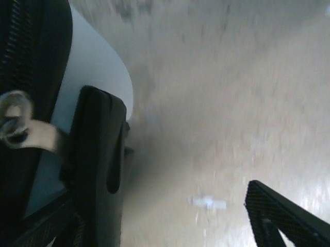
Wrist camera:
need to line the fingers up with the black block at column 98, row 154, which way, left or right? left
